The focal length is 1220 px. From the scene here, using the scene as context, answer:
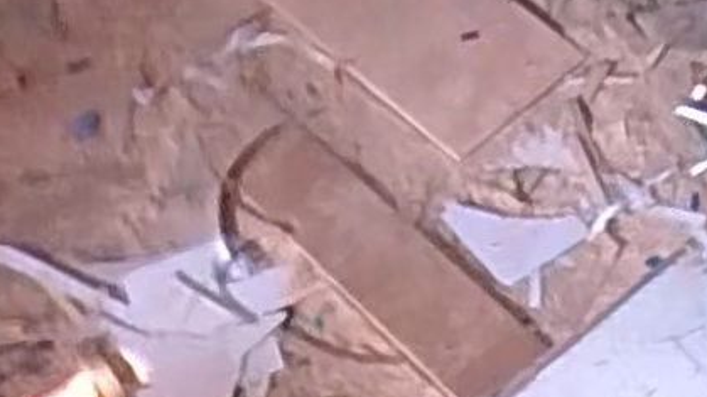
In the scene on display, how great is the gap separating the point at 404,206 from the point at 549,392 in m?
0.327

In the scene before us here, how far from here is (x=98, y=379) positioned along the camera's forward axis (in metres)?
1.547

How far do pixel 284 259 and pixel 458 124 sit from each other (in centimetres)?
32.6

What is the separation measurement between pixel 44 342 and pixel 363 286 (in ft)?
1.327

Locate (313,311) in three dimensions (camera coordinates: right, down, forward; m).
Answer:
(-0.051, 0.145, 1.569)

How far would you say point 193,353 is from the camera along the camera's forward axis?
61.65 inches

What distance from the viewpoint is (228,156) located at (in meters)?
1.733

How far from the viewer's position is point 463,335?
150.4 centimetres

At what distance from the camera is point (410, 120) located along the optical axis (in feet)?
5.667

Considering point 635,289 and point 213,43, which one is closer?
point 635,289

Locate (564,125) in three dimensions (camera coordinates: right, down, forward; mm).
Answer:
(291, -101, 1666)

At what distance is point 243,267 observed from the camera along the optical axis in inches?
63.93

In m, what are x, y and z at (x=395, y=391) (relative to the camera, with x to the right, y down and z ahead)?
(0.052, 0.235, 1.484)

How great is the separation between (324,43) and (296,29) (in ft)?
0.169

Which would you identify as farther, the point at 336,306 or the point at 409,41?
the point at 409,41

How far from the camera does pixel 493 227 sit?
159.7cm

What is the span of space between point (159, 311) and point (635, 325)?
0.607 m

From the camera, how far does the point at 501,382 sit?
1471mm

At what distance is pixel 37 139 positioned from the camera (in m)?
1.788

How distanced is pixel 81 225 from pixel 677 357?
0.811 metres

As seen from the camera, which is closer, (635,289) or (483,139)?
(635,289)
